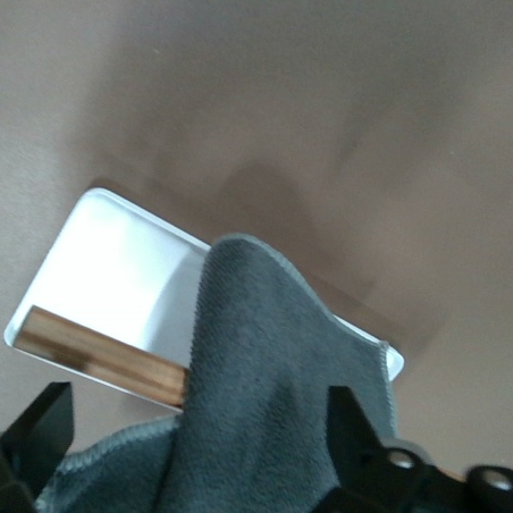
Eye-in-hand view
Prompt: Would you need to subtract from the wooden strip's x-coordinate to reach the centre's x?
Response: no

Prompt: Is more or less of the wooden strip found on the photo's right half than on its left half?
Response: less

